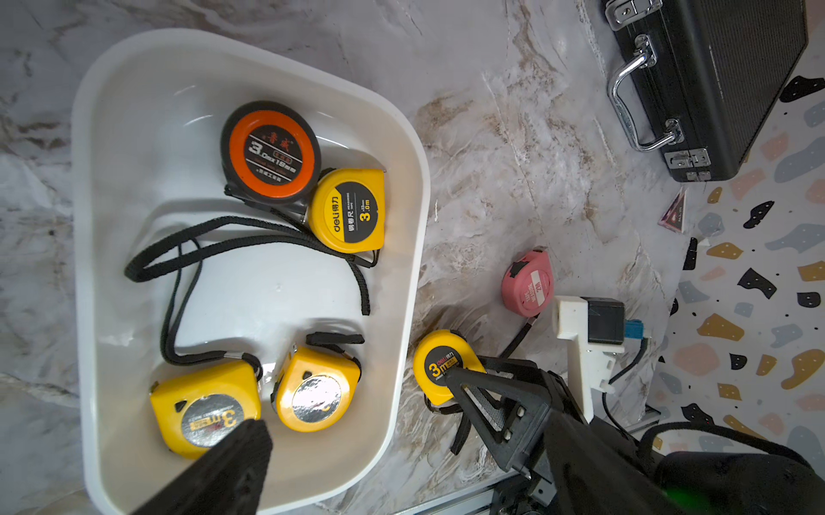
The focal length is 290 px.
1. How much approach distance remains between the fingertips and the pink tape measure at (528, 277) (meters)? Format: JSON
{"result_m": 0.20}
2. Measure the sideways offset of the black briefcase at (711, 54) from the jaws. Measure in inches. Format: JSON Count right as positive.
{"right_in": 11}
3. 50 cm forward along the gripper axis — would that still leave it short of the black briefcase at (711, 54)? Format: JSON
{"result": false}
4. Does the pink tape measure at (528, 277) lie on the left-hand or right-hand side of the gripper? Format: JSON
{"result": "right"}
